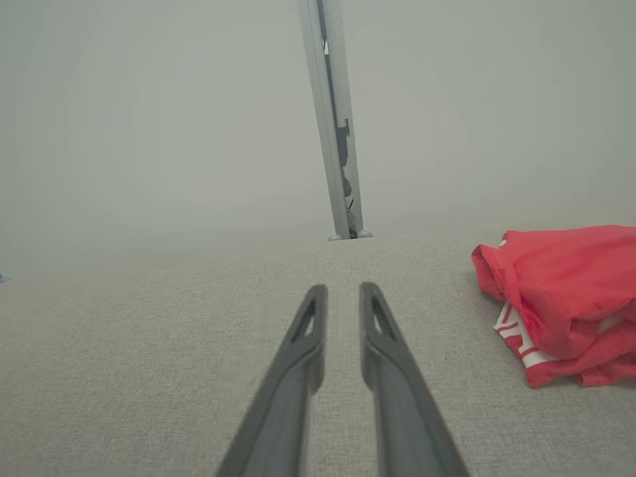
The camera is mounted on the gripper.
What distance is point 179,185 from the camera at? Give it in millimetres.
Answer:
810 millimetres.
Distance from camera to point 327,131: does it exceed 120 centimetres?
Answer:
No.
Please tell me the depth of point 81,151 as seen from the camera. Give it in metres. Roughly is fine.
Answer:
0.80 metres.
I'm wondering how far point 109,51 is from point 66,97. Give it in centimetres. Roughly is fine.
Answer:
15 centimetres.
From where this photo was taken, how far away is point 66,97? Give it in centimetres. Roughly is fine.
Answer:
75 centimetres.
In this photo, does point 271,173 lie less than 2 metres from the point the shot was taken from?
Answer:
Yes.
